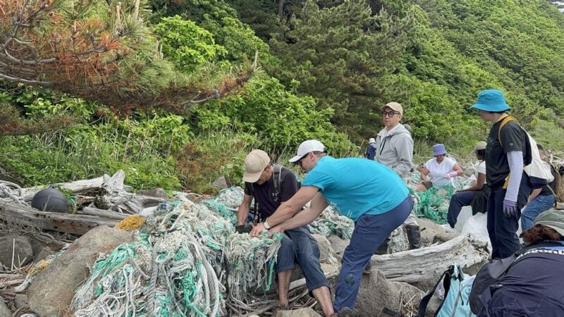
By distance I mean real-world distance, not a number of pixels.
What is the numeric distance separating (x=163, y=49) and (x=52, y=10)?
8355mm

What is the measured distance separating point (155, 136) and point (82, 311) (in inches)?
287

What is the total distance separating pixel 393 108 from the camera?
6418 mm

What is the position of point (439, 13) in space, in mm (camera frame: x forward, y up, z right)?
(40531, 10435, 11294)

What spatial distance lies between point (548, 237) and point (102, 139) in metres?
8.65

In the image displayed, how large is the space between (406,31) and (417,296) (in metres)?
21.0

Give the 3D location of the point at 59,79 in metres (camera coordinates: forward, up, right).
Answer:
(4.99, 0.70, -1.96)

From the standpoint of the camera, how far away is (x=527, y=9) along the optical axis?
4912 cm

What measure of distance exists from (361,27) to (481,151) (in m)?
14.8

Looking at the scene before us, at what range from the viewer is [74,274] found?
4434mm

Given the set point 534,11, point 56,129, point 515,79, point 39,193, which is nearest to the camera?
point 39,193

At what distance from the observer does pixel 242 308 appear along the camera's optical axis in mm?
4715

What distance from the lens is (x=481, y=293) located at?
3285 millimetres

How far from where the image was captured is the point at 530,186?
5441mm

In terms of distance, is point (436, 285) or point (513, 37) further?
point (513, 37)

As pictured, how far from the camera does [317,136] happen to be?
1407cm

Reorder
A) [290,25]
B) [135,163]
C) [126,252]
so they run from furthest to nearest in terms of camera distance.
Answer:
[290,25] → [135,163] → [126,252]

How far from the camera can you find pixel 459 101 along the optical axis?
26.6m

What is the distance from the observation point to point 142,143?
10.6 metres

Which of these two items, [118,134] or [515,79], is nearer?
[118,134]

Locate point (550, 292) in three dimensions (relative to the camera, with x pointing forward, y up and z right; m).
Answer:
(2.71, -0.64, 1.29)

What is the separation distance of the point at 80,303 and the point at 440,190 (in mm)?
6637

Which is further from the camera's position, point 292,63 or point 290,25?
point 290,25
